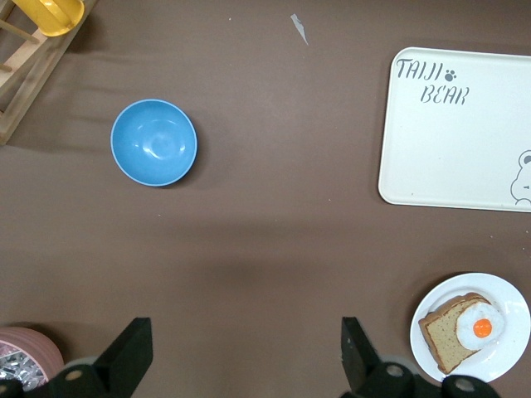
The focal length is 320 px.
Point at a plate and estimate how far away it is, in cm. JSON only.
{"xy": [499, 356], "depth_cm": 60.3}
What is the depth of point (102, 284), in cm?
58.7
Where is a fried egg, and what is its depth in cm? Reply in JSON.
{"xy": [479, 325], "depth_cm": 57.4}
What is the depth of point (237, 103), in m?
0.549
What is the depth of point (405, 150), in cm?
56.5
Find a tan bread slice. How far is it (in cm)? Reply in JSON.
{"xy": [437, 327], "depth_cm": 57.4}
